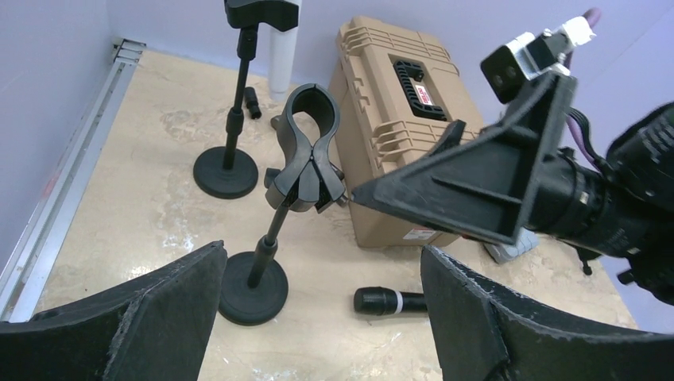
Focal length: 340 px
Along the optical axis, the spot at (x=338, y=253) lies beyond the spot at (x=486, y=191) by 40.7 centimeters.
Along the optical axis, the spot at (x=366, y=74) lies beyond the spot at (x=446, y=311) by 48.7 centimeters.
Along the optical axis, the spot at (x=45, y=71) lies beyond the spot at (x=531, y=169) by 30.7 centimeters.
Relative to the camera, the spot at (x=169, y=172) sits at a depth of 56.7 centimeters.
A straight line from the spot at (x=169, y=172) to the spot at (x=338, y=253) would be 31.5 centimeters long.
